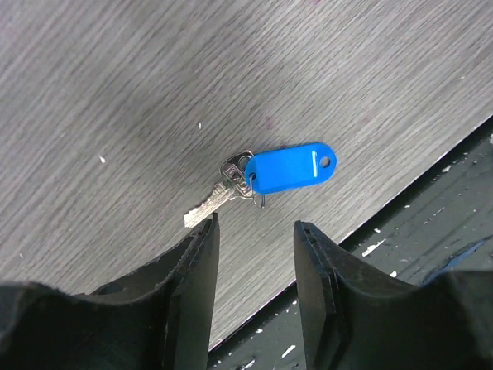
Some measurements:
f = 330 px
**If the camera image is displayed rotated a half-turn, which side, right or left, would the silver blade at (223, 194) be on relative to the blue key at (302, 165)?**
right

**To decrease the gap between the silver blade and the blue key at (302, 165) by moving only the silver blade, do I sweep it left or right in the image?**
right

